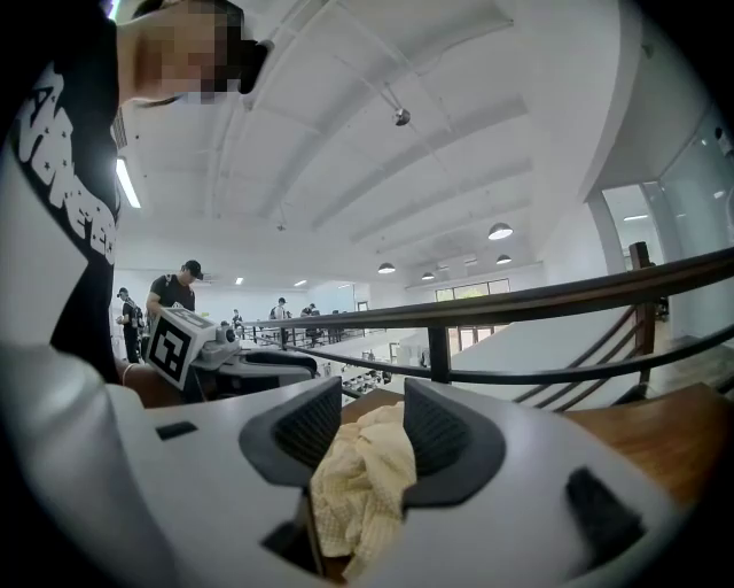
### Estimate the distance between the camera and point 468,379. (in feet) Answer in JSON.
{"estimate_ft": 1.5}

### between point 419,351 and point 459,221 which is further from camera
Answer in JSON.
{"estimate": "point 419,351"}

### Of point 517,246 and point 272,161, which lies nearer to the camera? Answer in JSON.
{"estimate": "point 272,161"}

### Compare point 513,209 with point 421,342: which one is closer to the camera? Answer in JSON.
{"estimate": "point 513,209"}

